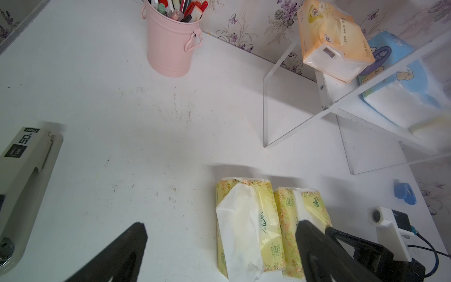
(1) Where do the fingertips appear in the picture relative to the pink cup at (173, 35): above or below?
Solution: In the picture, the fingertips are below the pink cup at (173, 35).
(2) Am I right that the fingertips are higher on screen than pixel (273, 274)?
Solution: Yes.
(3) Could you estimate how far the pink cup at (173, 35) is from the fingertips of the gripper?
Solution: The gap is 28.4 centimetres.
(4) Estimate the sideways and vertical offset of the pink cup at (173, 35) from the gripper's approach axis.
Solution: It's 8.3 centimetres to the left and 11.3 centimetres up.
